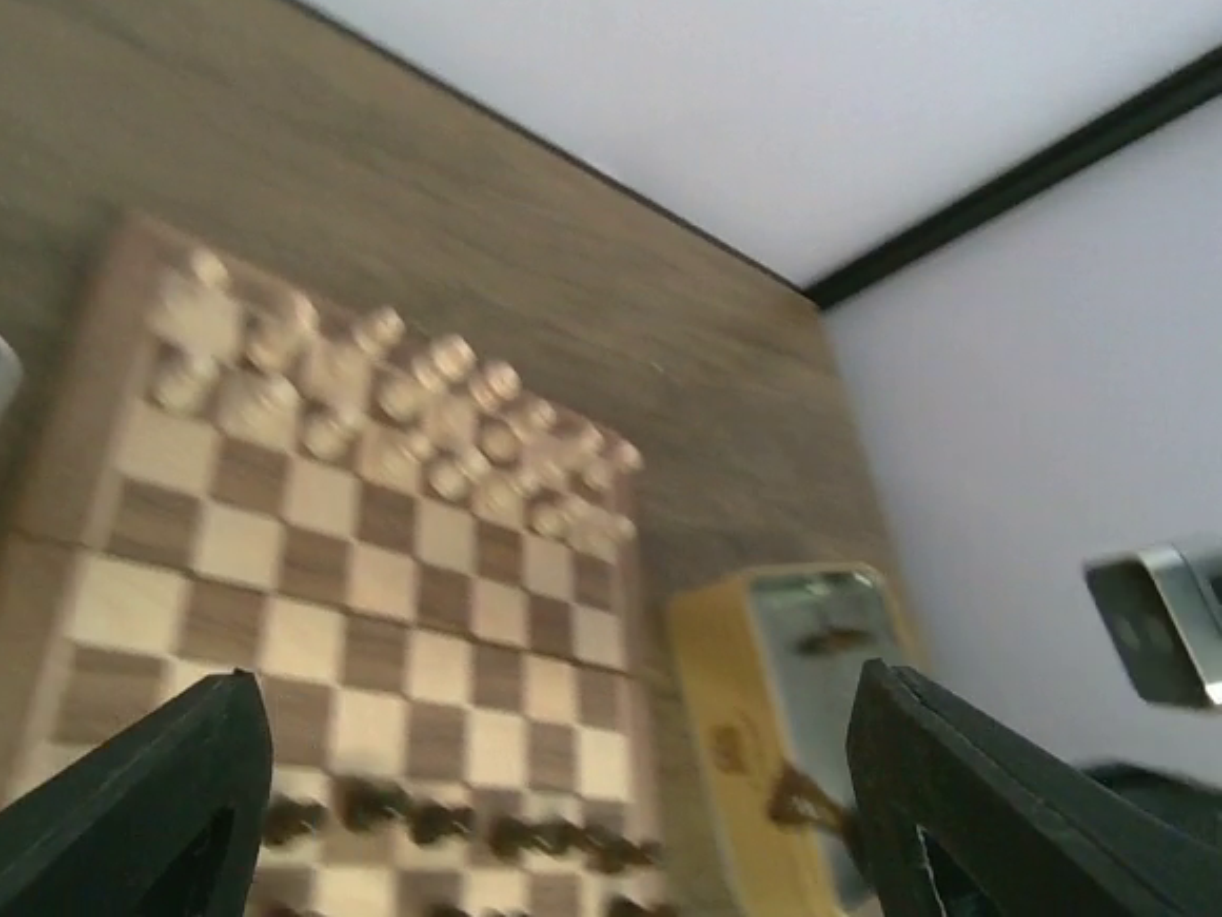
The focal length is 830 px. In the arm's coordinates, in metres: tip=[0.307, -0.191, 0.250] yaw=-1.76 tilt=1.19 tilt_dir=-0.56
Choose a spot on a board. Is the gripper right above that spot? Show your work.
Board: pixel (359, 601)
Spot straight below the gripper: (26, 889)
Offset right in the image ≈ 0.081 m
Offset up in the image ≈ 0.104 m
Image right, in the arm's axes = (cos(yaw), sin(yaw)) = (cos(-1.76), sin(-1.76)) = (-0.188, -0.982)
Image up, in the arm's axes = (-sin(yaw), cos(yaw)) = (0.982, -0.188)
Move = offset right × image right + offset up × image up = 0.081 × (-0.188, -0.982) + 0.104 × (0.982, -0.188) = (0.087, -0.099) m
New position = tip + move = (0.307, -0.191) + (0.087, -0.099) = (0.394, -0.290) m
Distance to move = √(0.087² + (-0.099)²) = 0.132 m
Lined up (within 0.02 m)? 0.132 ≥ 0.02, so no
